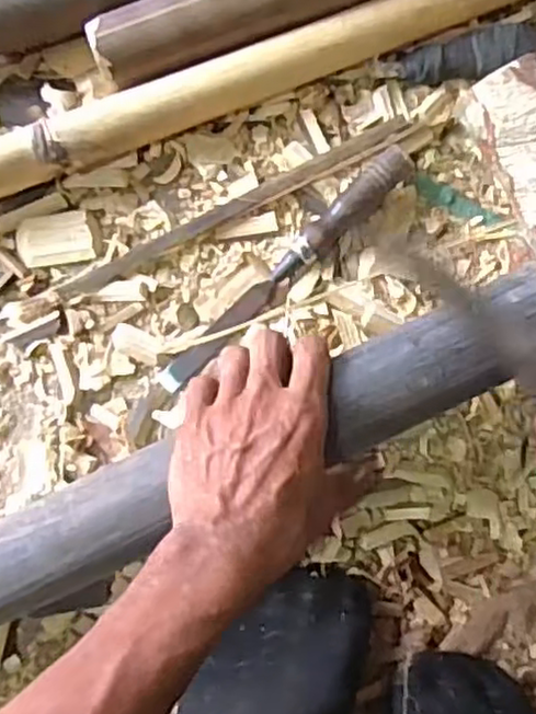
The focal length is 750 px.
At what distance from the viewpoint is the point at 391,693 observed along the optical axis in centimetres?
50.9

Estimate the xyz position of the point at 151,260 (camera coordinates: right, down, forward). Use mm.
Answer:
(-87, -74, 565)

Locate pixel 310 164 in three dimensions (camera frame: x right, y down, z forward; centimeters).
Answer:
(3.3, -14.7, 55.9)

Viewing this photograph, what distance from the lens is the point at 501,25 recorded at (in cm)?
55.4

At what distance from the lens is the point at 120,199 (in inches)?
22.50

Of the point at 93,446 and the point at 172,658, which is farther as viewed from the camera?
the point at 93,446

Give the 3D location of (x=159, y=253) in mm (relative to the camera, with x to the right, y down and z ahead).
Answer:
(-81, -79, 566)

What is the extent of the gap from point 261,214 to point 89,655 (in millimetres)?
327

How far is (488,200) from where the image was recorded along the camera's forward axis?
1.849 feet

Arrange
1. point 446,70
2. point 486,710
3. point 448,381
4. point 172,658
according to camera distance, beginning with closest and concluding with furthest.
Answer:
1. point 172,658
2. point 448,381
3. point 486,710
4. point 446,70

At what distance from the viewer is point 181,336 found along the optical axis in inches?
22.02

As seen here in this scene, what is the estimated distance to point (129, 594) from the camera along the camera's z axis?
1.283 ft

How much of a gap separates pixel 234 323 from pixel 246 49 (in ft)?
0.66

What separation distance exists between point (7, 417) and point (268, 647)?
24.5 cm

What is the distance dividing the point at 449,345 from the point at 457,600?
19.1 cm

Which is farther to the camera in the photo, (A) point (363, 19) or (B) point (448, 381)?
(A) point (363, 19)

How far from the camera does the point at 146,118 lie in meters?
0.54

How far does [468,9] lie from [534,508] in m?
0.37

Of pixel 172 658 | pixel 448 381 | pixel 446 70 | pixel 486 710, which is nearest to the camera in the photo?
pixel 172 658

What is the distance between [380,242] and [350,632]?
273mm

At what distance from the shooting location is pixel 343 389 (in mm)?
457

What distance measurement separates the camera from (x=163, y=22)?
1.683ft

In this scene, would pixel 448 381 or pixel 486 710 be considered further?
pixel 486 710
